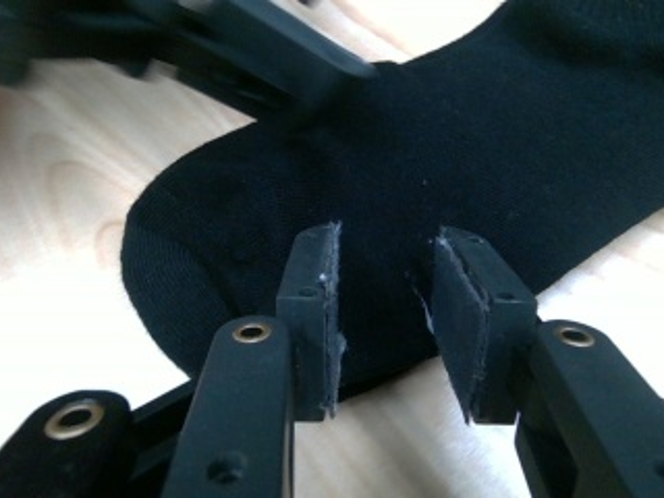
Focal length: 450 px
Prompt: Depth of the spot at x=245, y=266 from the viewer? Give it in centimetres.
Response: 10.6 centimetres

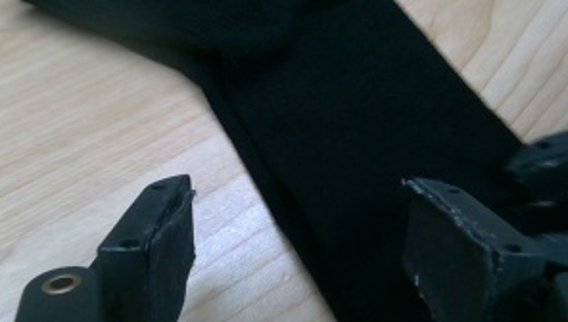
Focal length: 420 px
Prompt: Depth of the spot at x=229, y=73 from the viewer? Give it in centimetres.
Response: 15.7 centimetres

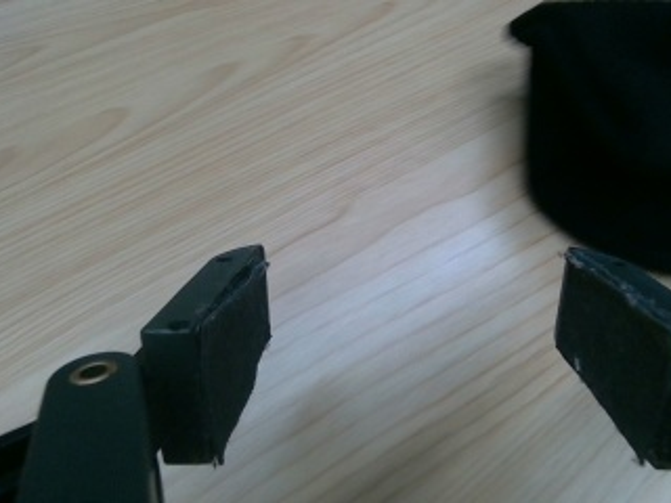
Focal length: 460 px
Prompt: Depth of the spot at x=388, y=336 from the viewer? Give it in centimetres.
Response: 13.1 centimetres

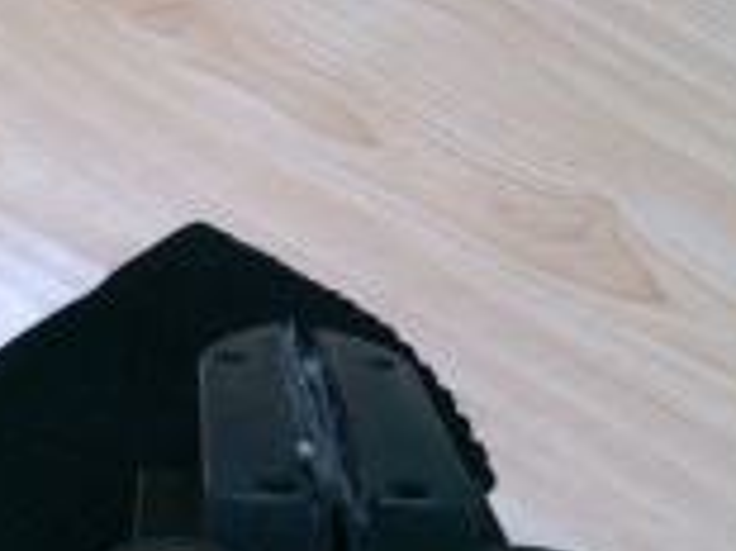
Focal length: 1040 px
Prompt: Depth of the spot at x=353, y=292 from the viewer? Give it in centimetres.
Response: 20.4 centimetres

